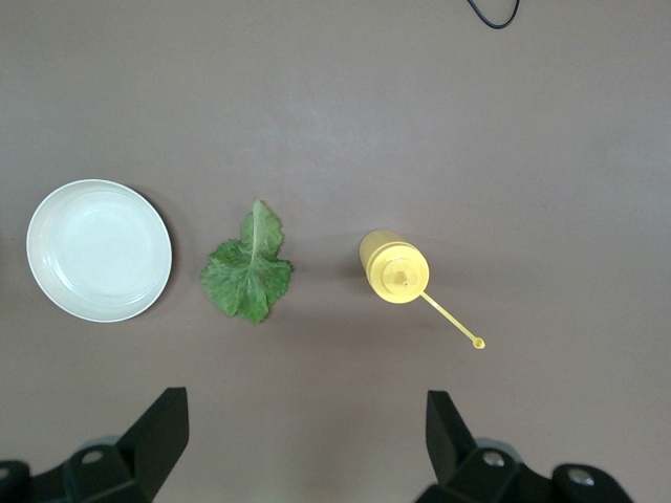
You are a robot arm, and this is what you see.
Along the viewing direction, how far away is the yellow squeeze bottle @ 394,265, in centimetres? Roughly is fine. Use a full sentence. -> The yellow squeeze bottle @ 394,265 is at a depth of 41 cm.
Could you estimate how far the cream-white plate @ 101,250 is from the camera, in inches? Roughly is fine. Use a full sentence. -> Seen from the camera, the cream-white plate @ 101,250 lies at a depth of 22 in.
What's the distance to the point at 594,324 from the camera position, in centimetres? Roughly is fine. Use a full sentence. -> Seen from the camera, the point at 594,324 lies at a depth of 59 cm.
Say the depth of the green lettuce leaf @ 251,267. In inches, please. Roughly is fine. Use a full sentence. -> In this image, the depth of the green lettuce leaf @ 251,267 is roughly 22 in.
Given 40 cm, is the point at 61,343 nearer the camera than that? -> nope
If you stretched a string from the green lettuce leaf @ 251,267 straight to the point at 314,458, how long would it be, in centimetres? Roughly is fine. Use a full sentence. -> distance from the green lettuce leaf @ 251,267 to the point at 314,458 is roughly 31 cm
